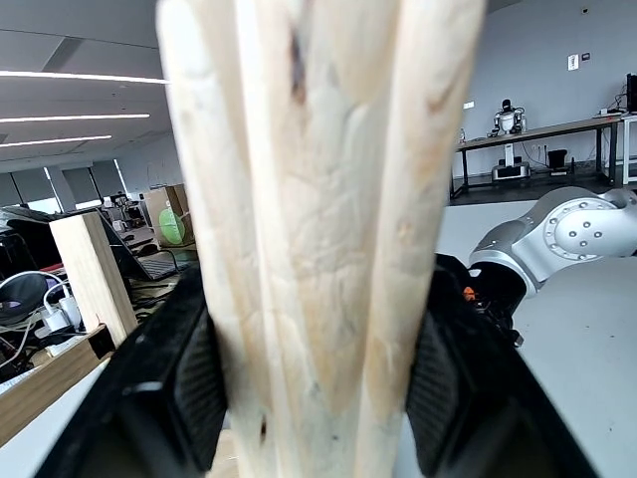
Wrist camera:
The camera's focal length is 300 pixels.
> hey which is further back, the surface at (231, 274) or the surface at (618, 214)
surface at (618, 214)
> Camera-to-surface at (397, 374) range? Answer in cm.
6.4
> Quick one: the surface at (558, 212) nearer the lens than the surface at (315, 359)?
No
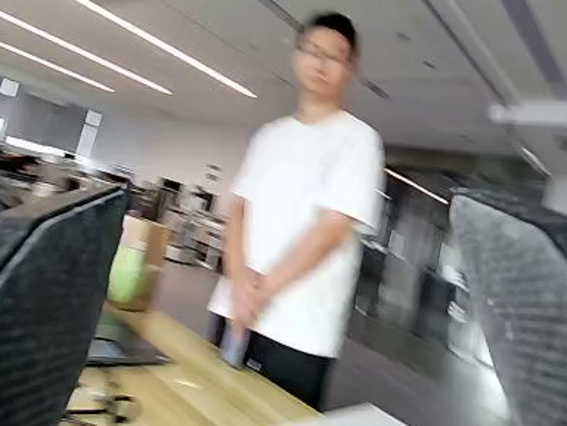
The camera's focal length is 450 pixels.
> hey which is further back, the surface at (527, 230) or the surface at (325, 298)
surface at (325, 298)
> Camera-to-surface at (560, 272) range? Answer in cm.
6.0
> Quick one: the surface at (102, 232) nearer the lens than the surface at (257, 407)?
Yes
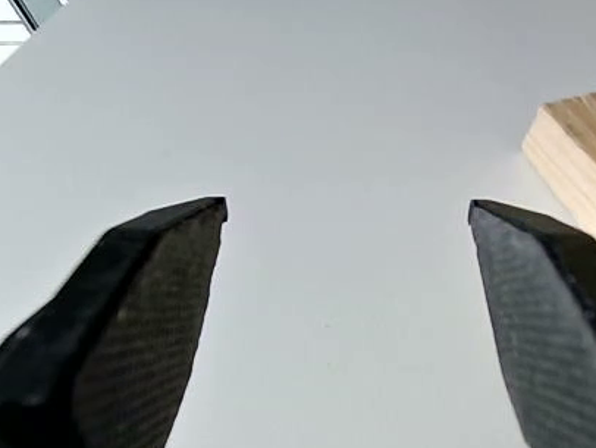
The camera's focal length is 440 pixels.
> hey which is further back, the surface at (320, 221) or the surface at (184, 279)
surface at (320, 221)
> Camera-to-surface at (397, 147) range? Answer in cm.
21.0
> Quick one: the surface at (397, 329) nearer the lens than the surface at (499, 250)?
No
